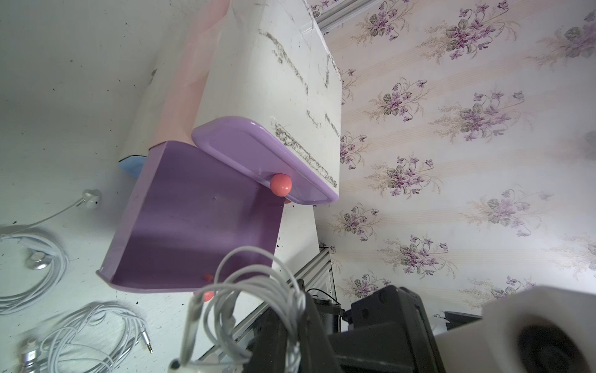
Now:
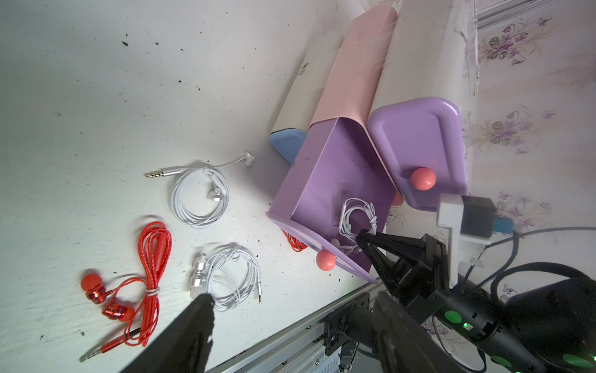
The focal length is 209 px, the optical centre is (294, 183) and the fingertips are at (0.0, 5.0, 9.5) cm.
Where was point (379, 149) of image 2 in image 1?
[224, 162]
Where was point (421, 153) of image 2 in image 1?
[264, 162]
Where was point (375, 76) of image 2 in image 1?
[200, 88]
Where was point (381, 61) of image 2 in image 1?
[207, 69]
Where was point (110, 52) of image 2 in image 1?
out of view
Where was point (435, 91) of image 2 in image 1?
[235, 108]
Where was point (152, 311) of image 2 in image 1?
out of view
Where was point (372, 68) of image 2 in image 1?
[200, 77]
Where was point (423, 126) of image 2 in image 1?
[243, 141]
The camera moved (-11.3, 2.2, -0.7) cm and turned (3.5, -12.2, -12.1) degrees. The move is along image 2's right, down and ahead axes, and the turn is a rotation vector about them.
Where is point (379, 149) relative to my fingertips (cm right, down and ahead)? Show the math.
In image 1: (224, 162)
Lens distortion: small
With the camera's turn undone = (224, 162) rotated by (-3.5, 12.2, 12.1) degrees = (275, 166)
Shift in x = 275 - 379 = -104 px
Pixels from centre = 275 - 294 = -19 px
Depth = (focal length * move right - pixels from centre * move ahead) / shift = (209 * (-11.3) - (-19) * (-0.7)) / (-104) = (-2361.7 - 13.3) / (-104) = -2375 / (-104) = 22.8 cm
Right of the camera ≈ 9.3 cm
Down from the camera ≈ -3.5 cm
From the fingertips = (right, down, depth) - fingertips = (9.3, -3.5, 22.8) - (0.0, 5.0, 9.5) = (9.3, -8.5, 13.3) cm
If I closed now, would that point be between the fingertips? no
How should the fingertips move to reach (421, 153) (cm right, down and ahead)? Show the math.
In image 1: (264, 162)
Lens distortion: small
With the camera's turn undone = (264, 162) rotated by (-3.5, 12.2, 12.1) degrees = (312, 174)
Shift in x = 312 - 421 = -109 px
Pixels from centre = 312 - 294 = 18 px
Depth = (focal length * move right - pixels from centre * move ahead) / shift = (209 * (-11.3) - 18 * (-0.7)) / (-109) = (-2361.7 - (-12.6)) / (-109) = -2349.1 / (-109) = 21.6 cm
Right of the camera ≈ 13.1 cm
Down from the camera ≈ -2.9 cm
From the fingertips = (right, down, depth) - fingertips = (13.1, -2.9, 21.6) - (0.0, 5.0, 9.5) = (13.1, -7.9, 12.1) cm
If I closed now, would that point be between the fingertips? no
